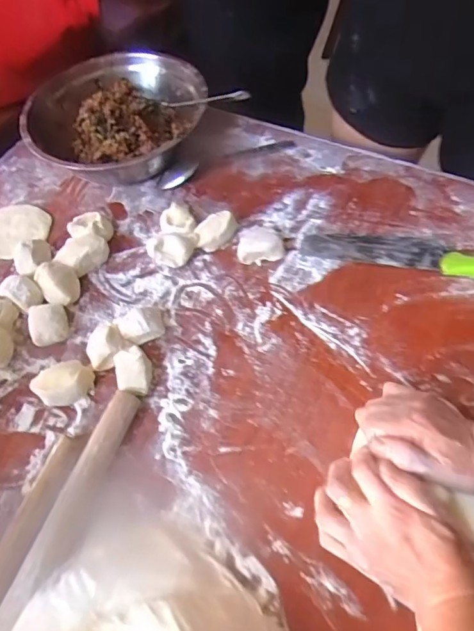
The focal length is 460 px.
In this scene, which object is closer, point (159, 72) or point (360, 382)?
point (360, 382)

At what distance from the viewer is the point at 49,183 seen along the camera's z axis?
2.118ft

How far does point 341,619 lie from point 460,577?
0.106m

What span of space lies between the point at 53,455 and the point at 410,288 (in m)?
0.404

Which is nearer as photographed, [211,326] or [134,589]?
[134,589]

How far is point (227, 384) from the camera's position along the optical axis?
1.546 feet

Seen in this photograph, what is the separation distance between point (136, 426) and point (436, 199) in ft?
1.491

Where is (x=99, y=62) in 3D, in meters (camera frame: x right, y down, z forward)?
(-0.203, -0.375, 0.683)

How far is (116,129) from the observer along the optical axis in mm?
621

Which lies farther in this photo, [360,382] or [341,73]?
[341,73]

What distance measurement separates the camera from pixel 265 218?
1.906 feet

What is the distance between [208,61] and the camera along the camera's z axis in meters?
0.860

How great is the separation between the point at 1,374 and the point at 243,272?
28.7 centimetres

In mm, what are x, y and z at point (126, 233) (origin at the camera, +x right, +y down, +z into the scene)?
(-139, -104, 582)

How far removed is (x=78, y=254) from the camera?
0.532 metres

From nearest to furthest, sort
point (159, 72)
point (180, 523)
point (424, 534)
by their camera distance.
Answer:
point (424, 534)
point (180, 523)
point (159, 72)

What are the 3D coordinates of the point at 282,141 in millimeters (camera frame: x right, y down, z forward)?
(63, -244, 647)

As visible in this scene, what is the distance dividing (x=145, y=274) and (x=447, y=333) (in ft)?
1.124

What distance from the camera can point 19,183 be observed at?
2.142ft

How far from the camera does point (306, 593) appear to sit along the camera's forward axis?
379mm

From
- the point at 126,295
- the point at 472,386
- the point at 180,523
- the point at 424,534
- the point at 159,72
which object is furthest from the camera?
the point at 159,72

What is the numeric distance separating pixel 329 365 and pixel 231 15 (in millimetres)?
612

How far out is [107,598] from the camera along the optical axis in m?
0.357
